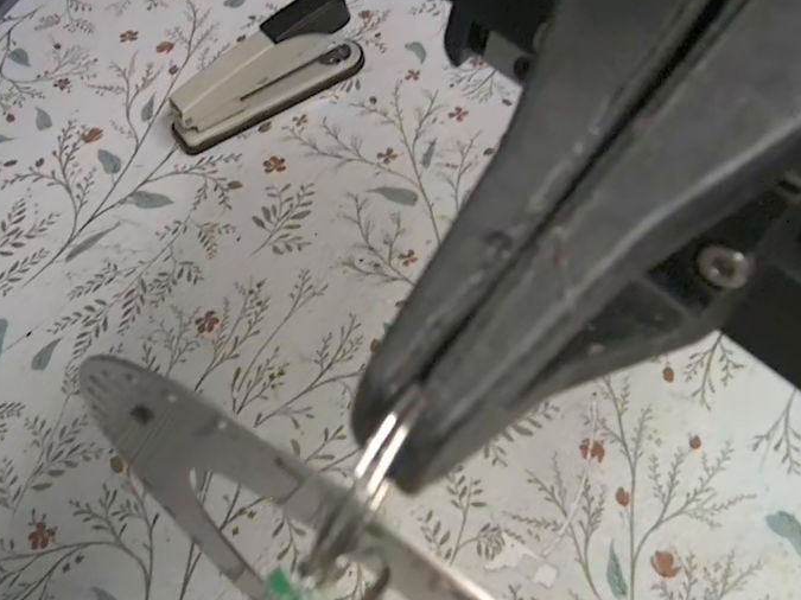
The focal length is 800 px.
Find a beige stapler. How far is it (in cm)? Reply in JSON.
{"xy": [292, 59], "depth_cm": 58.6}
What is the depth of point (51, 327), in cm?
49.1
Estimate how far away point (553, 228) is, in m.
0.09
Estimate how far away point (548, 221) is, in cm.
9.0
